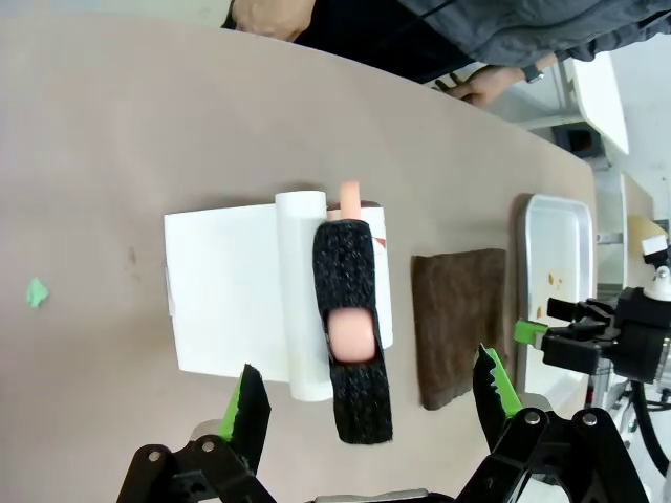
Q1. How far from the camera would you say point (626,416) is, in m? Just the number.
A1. 1.931

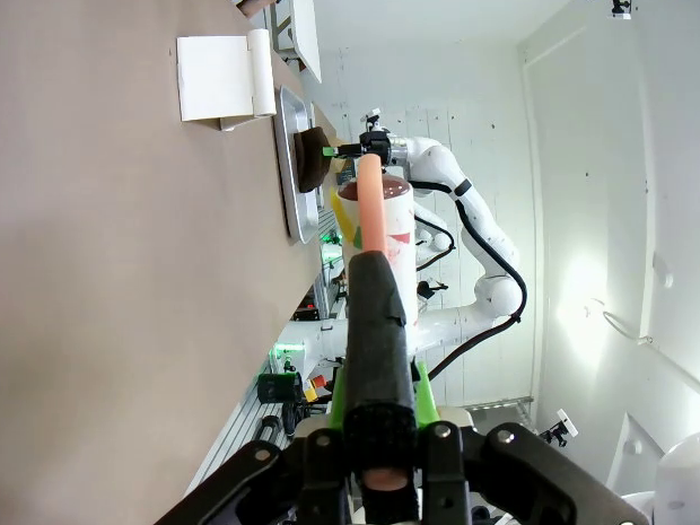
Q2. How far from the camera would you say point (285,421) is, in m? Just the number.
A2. 1.099

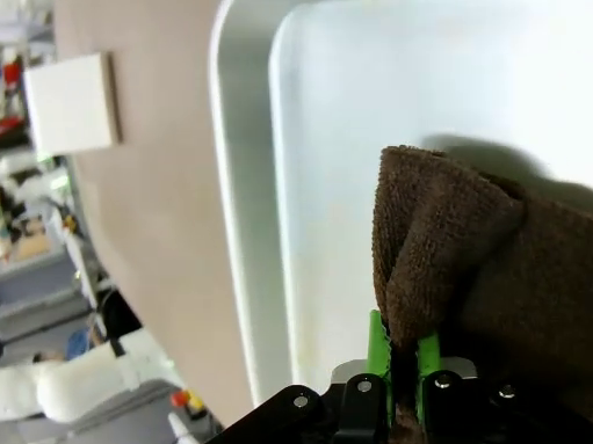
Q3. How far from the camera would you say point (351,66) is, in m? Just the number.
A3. 0.156

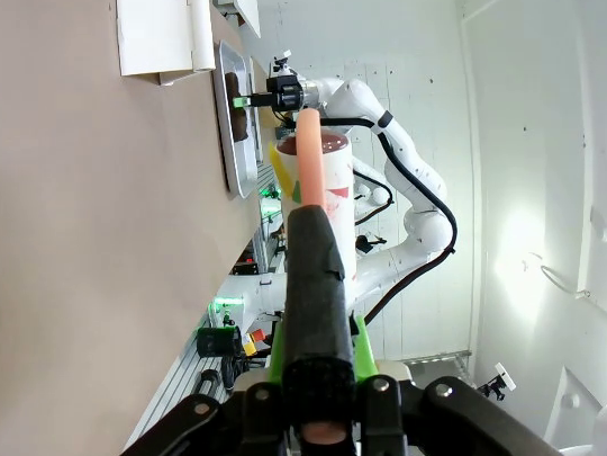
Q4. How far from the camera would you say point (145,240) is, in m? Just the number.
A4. 0.448

